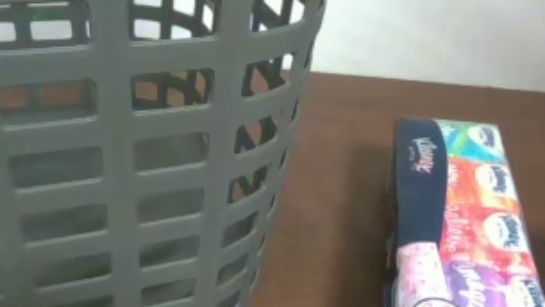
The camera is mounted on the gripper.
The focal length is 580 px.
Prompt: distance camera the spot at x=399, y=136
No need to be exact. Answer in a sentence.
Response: The estimated depth of the spot at x=399, y=136 from the camera is 40 centimeters.

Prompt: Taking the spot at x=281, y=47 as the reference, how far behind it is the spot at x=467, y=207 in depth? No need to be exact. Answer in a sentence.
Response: The depth offset of the spot at x=467, y=207 relative to the spot at x=281, y=47 is 15 centimeters.

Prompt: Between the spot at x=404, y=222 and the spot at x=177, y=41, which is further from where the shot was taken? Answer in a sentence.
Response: Out of the spot at x=177, y=41 and the spot at x=404, y=222, the one further from the camera is the spot at x=404, y=222.

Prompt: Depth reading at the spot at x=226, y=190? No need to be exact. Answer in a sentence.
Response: The z-distance from the camera to the spot at x=226, y=190 is 21 centimeters.

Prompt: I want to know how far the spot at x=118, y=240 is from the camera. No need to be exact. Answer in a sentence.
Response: The camera depth at the spot at x=118, y=240 is 20 centimeters.

